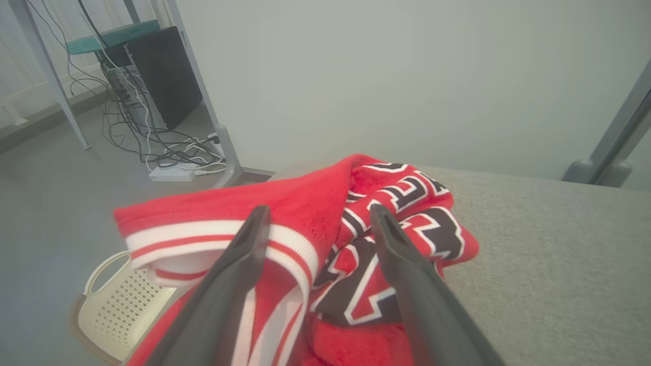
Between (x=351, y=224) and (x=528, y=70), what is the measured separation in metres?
0.549

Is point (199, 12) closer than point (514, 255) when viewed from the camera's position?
No

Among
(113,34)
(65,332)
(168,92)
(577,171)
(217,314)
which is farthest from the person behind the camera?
(168,92)

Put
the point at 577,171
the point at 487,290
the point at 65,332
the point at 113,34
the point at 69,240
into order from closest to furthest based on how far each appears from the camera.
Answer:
the point at 487,290
the point at 577,171
the point at 65,332
the point at 69,240
the point at 113,34

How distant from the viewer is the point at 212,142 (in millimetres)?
1229

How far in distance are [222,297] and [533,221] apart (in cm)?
27.6

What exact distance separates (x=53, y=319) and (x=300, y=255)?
0.956 meters

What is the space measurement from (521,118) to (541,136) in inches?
2.40

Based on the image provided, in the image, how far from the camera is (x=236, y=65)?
2.124 ft

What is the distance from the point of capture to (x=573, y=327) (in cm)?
15.4

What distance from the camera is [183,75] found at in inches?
62.37

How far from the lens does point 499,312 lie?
16.7cm

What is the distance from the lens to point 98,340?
436 mm

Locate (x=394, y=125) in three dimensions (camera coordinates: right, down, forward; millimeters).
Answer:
(167, -169, 607)

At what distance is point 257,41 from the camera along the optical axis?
586mm

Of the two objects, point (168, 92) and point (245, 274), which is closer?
point (245, 274)

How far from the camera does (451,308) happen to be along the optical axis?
0.201ft

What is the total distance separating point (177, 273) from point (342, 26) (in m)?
0.559

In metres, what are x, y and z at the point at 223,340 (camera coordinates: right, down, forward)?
(-0.025, 0.036, 0.061)

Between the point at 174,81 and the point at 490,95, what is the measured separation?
1.667m

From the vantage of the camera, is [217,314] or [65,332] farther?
[65,332]

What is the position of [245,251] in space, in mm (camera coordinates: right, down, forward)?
(-25, 17, 76)

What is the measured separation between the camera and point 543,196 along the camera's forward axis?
0.836ft
